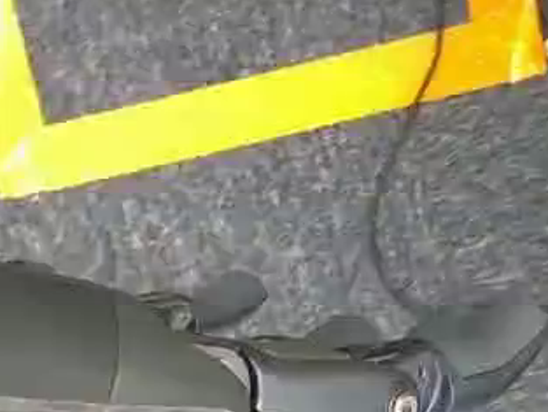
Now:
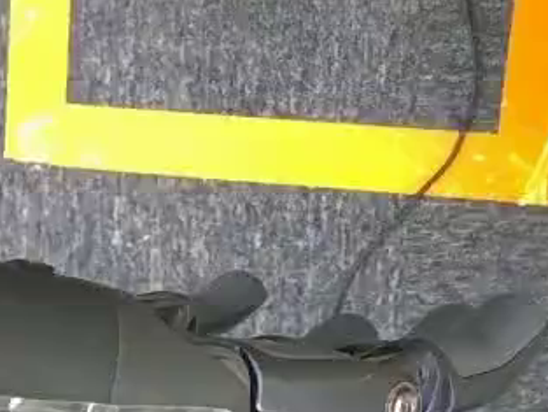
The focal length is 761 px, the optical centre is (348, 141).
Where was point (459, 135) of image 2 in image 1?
[436, 35]
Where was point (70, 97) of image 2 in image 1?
[47, 118]
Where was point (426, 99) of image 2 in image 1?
[394, 10]
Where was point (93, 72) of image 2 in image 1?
[62, 87]
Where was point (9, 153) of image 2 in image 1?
[3, 193]
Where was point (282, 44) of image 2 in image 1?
[240, 1]
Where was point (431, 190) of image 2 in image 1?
[426, 95]
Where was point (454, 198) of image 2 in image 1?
[450, 96]
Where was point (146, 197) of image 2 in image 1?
[153, 191]
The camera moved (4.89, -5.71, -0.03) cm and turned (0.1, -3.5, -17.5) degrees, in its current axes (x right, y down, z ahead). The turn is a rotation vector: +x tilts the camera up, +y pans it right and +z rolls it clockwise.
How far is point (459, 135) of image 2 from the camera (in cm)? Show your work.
Same point in image 1: (436, 35)
Lens distortion: small
Corrected for the turn = (436, 35) rotated by (-0.1, 3.5, 17.5) degrees = (511, 74)
Parallax in y = 74 - 135 = -61 px
Pixels from centre = 74 - 141 = -67 px
Depth = (focal length * move down - pixels from centre * move ahead) / parallax = (761 * (-5.71) - (-67) * (-0.03)) / (-61) = (-4345.31 - 2.01) / (-61) = -4347.32 / (-61) = 71.3 cm
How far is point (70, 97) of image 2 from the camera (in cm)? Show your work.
Same point in image 1: (47, 118)
Lens distortion: small
Corrected for the turn = (47, 118) rotated by (-0.1, 3.5, 17.5) degrees = (119, 39)
Parallax in y = 39 - 97 = -58 px
Pixels from centre = 39 - 141 = -102 px
Depth = (focal length * move down - pixels from centre * move ahead) / parallax = (761 * (-5.71) - (-102) * (-0.03)) / (-58) = (-4345.31 - 3.06) / (-58) = -4348.37 / (-58) = 75.0 cm
